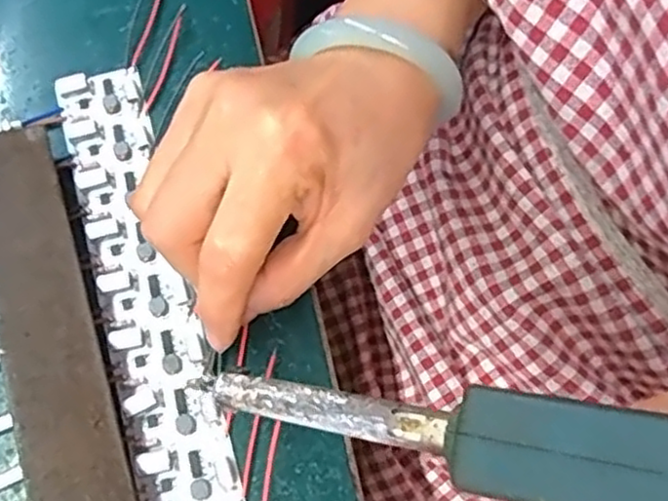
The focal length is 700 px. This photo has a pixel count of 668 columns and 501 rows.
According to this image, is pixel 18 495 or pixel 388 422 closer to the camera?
pixel 388 422

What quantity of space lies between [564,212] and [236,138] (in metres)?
0.168

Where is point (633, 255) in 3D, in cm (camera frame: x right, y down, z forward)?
(12.6, 0.3, 31.2)

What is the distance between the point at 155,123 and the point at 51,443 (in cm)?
14.4

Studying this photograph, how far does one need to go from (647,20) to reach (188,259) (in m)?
0.157

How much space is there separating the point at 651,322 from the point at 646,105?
0.116 meters

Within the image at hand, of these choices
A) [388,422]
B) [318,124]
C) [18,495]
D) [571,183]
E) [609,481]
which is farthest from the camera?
[571,183]

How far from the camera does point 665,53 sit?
8.29 inches

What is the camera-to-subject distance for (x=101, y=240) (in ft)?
0.924

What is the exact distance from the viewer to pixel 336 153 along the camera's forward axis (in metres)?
0.228

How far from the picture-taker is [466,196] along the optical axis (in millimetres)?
351

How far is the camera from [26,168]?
10.64 inches

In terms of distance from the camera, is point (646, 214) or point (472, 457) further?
point (646, 214)

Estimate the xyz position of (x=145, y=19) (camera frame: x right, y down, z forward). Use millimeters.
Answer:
(-88, -107, 324)

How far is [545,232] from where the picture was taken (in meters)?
0.318

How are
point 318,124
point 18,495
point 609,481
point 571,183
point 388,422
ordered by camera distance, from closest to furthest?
1. point 609,481
2. point 388,422
3. point 318,124
4. point 18,495
5. point 571,183

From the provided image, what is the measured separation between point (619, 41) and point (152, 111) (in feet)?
0.608

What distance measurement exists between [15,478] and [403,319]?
0.198m

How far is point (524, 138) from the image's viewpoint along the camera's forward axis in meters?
0.336

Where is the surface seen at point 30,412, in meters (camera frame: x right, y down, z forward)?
(-0.106, 0.057, 0.232)

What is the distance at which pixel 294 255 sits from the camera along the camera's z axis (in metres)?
0.252

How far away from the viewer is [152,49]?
1.047ft

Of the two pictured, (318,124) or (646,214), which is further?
(646,214)
